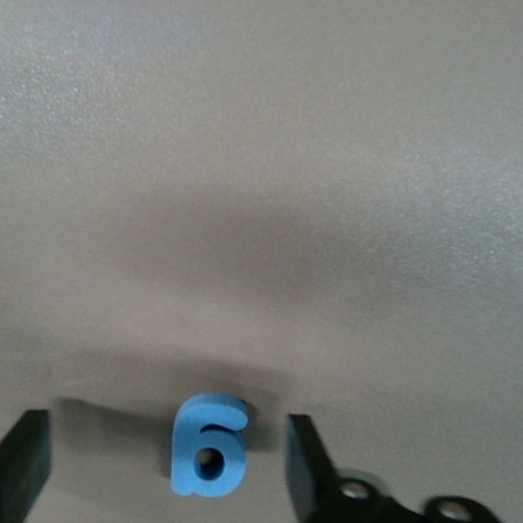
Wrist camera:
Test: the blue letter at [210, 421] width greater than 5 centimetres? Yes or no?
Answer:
No
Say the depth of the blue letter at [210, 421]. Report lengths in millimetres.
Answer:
152 millimetres
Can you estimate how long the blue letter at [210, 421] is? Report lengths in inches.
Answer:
1.3 inches
